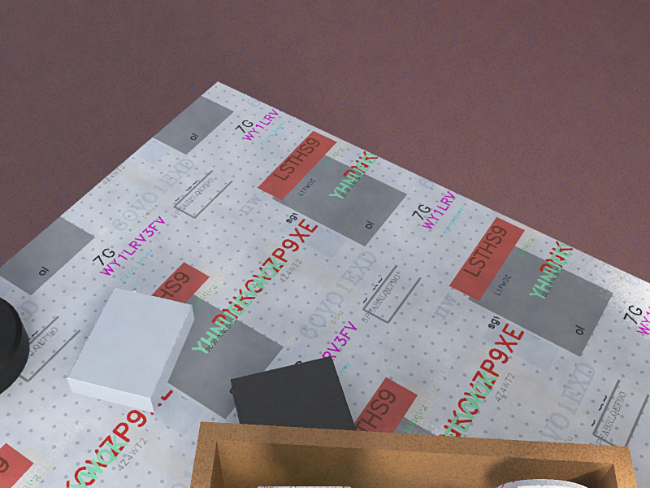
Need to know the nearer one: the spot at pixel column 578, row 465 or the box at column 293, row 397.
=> Looks like the spot at pixel column 578, row 465.
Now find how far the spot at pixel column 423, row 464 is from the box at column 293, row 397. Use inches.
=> Somewhere around 6.0 in.
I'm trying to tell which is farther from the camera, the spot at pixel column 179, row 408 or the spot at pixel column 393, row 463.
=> The spot at pixel column 179, row 408 is farther.
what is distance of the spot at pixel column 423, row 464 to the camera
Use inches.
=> 22.5 in, roughly.
